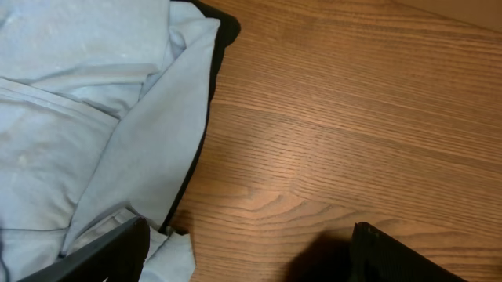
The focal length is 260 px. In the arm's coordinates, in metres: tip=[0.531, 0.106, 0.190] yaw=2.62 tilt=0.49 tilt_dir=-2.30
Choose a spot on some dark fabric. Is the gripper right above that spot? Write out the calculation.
Dark fabric: at (229, 30)
Going straight down, the gripper lands at: (232, 174)
Offset right in the picture ≈ -0.005 m
Offset up in the picture ≈ 0.159 m
Picture right, in the arm's axes = (cos(yaw), sin(yaw)) = (cos(2.62), sin(2.62)) = (-0.867, 0.498)
Picture up, in the arm's axes = (-sin(yaw), cos(yaw)) = (-0.498, -0.867)
Move = offset right · picture right + offset up · picture up = -0.005 · (-0.867, 0.498) + 0.159 · (-0.498, -0.867) = (-0.075, -0.140) m
Goal = tip + move = (0.531, 0.106) + (-0.075, -0.140) = (0.456, -0.034) m
Distance to move = √((-0.075)² + (-0.140)²) = 0.159 m
Lined up (within 0.02 m)? 0.159 ≥ 0.02, so no
